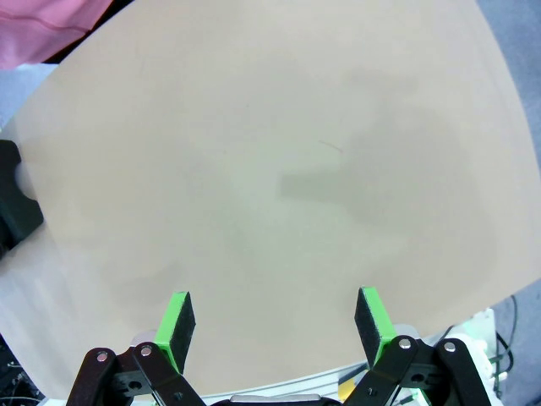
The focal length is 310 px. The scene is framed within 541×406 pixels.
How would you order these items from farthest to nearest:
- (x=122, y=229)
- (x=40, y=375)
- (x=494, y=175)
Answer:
(x=40, y=375)
(x=122, y=229)
(x=494, y=175)

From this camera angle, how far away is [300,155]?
0.343m

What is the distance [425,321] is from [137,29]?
1.828ft

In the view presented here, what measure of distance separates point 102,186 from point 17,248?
0.298 m

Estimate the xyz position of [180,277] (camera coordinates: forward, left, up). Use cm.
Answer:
(40.5, 12.4, -9.4)

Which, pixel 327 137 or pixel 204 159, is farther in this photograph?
pixel 204 159

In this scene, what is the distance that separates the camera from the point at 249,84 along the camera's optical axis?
33.3 centimetres

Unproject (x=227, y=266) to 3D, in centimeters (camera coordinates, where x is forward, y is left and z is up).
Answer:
(38.9, 5.5, -7.3)

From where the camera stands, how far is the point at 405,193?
0.332 metres

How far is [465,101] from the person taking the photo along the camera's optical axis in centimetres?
29.5

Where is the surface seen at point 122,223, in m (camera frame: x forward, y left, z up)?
(0.402, 0.209, -0.020)

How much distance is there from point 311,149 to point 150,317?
342 mm

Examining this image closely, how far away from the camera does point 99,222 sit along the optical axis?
1.342 feet

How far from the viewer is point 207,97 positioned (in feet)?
1.129

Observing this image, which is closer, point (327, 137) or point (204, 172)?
point (327, 137)

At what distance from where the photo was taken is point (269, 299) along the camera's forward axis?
390 millimetres

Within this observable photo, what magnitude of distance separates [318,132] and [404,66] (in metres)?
0.129

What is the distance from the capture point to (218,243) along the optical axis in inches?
15.09

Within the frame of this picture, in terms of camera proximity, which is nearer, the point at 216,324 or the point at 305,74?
the point at 305,74

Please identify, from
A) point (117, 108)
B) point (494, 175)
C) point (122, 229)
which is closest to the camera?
point (494, 175)

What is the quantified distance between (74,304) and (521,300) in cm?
141.9

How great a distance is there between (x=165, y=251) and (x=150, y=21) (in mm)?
314

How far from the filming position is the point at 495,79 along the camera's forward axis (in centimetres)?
27.9
